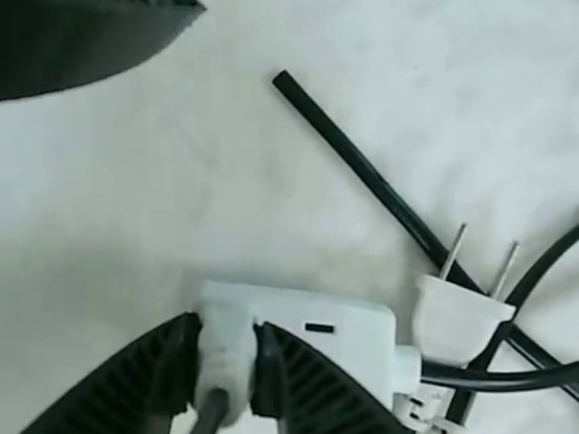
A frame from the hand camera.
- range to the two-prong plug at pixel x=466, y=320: 6.1 in
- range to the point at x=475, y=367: 6.1 in
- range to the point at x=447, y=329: 6.1 in
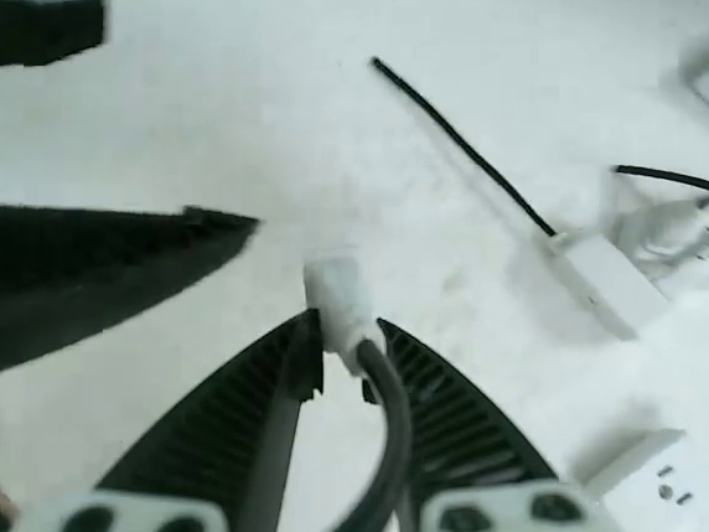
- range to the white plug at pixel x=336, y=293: 5.3 in
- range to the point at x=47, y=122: 11.2 in
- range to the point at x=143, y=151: 11.1 in
